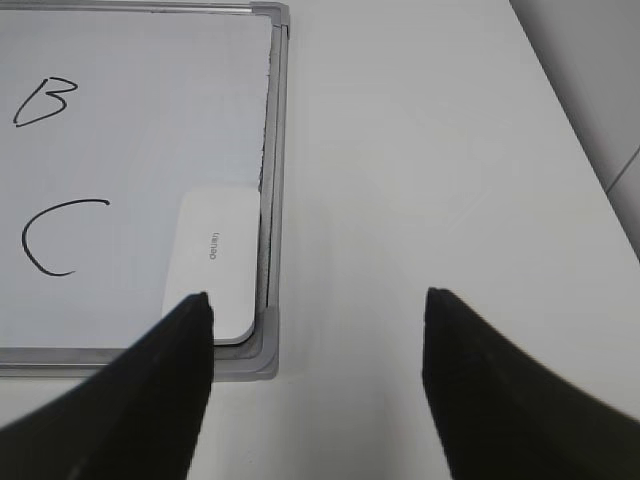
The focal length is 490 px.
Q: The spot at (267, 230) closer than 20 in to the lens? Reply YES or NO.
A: YES.
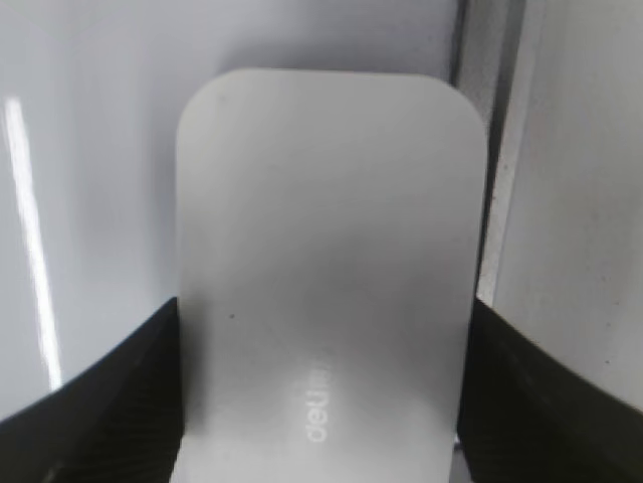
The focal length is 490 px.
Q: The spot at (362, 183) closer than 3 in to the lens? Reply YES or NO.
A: NO.
